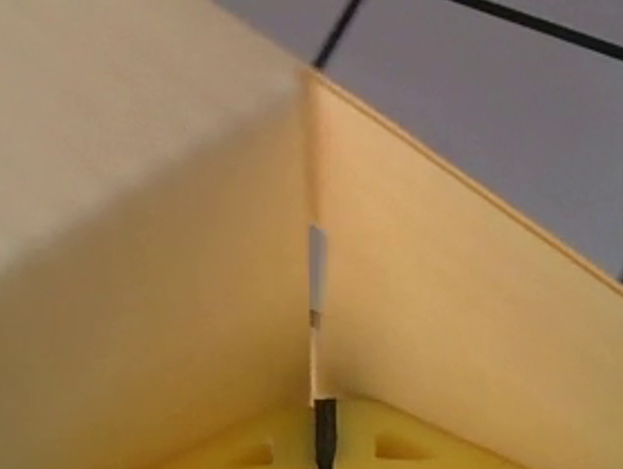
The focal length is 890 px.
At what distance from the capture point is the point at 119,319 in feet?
0.224

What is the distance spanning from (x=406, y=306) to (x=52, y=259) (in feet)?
0.106

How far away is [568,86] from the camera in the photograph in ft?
0.770

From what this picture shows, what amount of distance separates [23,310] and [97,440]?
0.017 m

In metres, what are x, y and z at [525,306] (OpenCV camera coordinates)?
(0.017, 0.005, 0.070)

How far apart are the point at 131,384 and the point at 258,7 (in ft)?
0.677

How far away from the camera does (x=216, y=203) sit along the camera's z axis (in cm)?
6.9

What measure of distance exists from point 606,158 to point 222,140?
18.1 centimetres

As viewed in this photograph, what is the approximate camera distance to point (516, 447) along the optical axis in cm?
7.8

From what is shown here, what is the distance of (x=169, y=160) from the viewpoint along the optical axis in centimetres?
6.5

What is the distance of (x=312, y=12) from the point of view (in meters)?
0.258

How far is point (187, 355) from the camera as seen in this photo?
0.249 feet

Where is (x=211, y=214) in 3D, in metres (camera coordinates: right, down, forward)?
(-0.008, -0.002, 0.069)

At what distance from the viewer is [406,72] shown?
0.246 meters

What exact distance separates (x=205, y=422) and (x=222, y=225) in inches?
0.84

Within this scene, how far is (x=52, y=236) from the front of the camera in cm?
6.1

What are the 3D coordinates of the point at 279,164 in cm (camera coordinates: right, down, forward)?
(-0.3, -0.6, 7.2)

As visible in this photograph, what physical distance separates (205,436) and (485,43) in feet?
0.606
